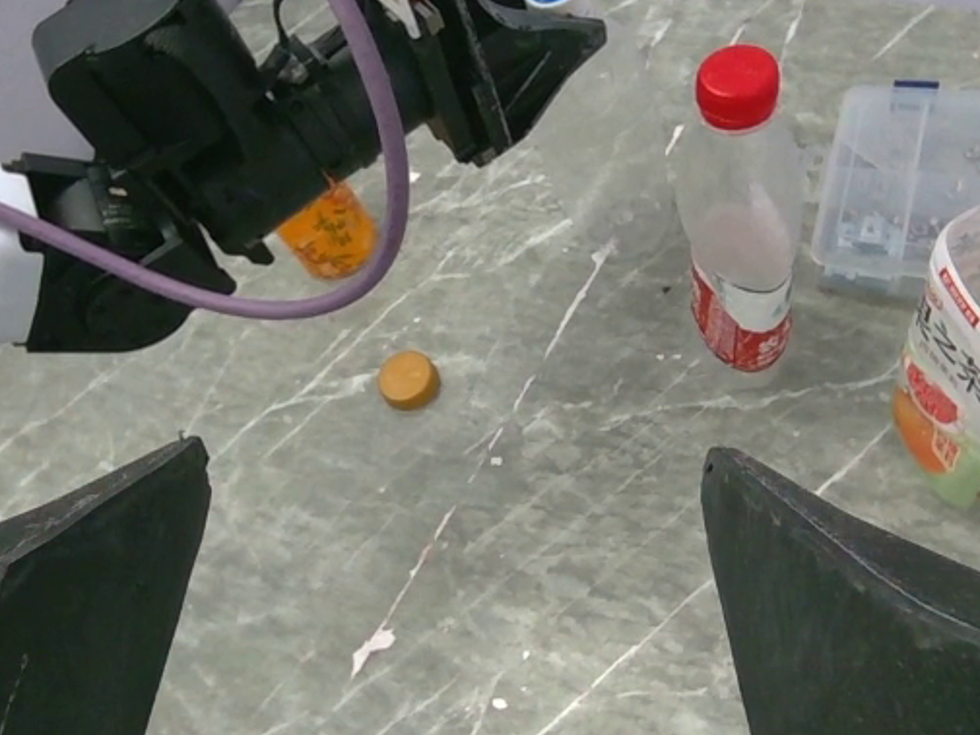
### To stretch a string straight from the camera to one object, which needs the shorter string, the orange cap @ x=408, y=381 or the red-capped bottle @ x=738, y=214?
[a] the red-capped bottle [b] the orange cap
[a]

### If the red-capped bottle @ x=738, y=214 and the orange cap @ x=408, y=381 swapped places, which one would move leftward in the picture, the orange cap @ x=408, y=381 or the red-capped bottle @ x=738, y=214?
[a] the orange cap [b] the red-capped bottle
[b]

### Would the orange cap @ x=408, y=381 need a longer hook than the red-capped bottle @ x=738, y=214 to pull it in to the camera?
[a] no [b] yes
[b]

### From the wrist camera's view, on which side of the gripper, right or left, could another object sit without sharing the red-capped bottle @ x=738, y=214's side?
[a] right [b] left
[b]

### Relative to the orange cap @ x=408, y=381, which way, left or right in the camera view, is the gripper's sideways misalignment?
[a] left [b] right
[b]

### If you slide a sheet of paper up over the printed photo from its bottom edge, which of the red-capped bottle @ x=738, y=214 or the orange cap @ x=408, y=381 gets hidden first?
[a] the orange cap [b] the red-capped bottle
[a]

